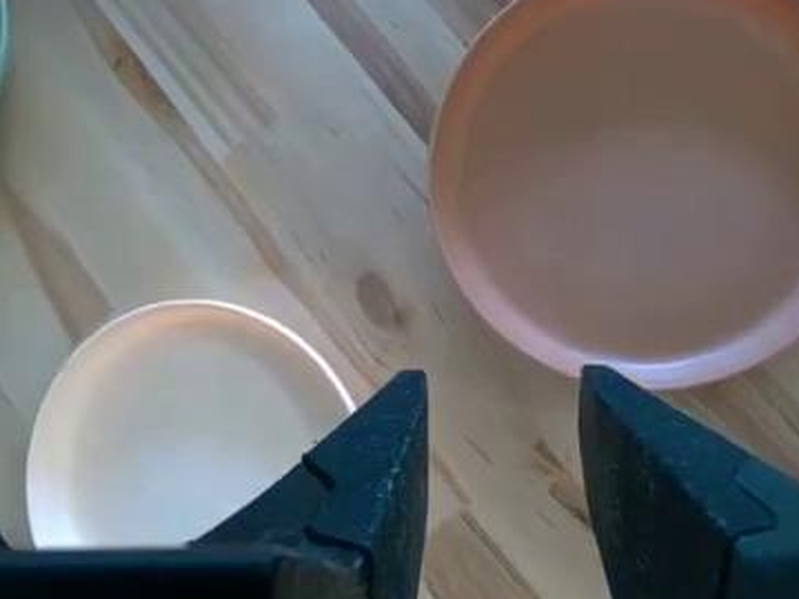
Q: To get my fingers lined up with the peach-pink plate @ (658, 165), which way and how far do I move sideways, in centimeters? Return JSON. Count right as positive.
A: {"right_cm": 8.7}
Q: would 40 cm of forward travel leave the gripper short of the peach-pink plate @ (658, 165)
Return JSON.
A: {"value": false}
